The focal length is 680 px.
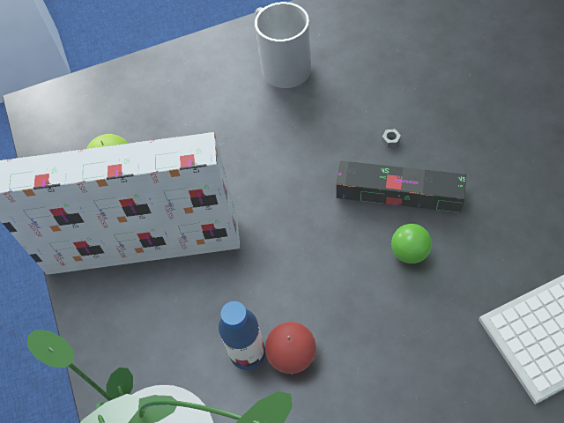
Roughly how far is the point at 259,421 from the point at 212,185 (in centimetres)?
42.2

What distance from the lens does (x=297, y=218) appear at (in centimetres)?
103.4

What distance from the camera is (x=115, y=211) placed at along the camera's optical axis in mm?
890

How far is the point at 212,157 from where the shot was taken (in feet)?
2.723

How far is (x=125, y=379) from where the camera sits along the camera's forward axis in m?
0.666

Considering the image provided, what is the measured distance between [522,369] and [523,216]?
0.793 feet

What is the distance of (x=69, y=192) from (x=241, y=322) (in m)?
0.266

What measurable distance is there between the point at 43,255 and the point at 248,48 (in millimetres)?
515

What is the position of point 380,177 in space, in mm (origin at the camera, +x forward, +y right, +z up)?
(1013, 147, 51)

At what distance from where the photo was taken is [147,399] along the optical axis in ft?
2.114

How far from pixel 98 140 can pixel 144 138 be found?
9.7 cm

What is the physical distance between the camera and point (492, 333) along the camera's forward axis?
905mm

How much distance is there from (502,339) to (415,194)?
0.786 ft

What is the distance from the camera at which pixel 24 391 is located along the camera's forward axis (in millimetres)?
1724

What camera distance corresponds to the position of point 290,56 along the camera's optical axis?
43.44 inches

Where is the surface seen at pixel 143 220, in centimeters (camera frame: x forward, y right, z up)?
(91.7, -18.6, -1.2)

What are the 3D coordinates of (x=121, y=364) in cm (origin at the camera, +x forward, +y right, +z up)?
(93.7, -22.0, -20.9)

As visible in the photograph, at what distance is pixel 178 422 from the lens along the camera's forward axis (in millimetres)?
774
